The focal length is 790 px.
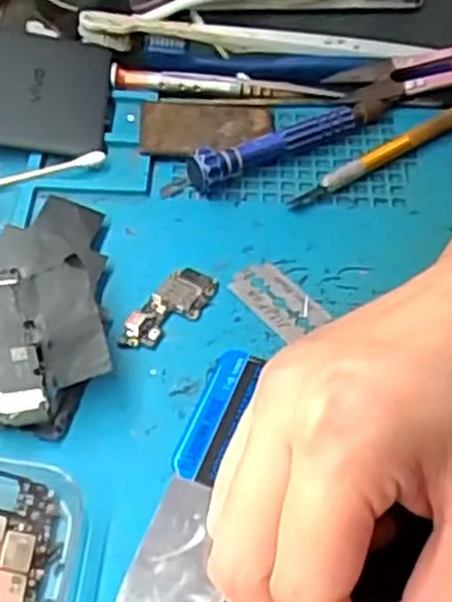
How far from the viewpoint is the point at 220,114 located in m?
0.373

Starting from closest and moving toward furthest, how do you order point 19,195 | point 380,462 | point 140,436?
point 380,462, point 140,436, point 19,195

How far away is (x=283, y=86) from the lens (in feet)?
1.254

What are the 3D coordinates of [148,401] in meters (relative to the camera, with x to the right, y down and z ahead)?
(-0.027, 0.036, 0.277)

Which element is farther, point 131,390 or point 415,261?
point 415,261

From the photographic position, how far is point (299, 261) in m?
0.321

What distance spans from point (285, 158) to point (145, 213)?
0.223ft

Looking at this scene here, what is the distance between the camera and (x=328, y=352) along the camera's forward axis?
0.671ft

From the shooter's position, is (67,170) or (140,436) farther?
(67,170)

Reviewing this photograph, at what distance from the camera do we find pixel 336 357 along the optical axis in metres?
0.200

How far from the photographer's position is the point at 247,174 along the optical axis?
1.148ft

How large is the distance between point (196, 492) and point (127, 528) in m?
0.025

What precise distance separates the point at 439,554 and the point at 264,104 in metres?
0.244

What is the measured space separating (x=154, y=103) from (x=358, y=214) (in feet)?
0.363

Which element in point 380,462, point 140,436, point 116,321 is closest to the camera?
point 380,462

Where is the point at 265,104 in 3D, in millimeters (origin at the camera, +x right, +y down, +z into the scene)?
(19, -92, 381)

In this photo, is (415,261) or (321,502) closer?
(321,502)

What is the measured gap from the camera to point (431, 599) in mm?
195

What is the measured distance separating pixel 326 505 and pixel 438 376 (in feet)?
0.134

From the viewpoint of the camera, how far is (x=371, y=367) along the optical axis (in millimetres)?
194

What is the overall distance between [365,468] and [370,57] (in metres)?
0.266

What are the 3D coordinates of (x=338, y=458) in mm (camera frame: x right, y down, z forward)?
(26, 37, 183)

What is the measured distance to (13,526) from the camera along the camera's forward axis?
0.768 ft
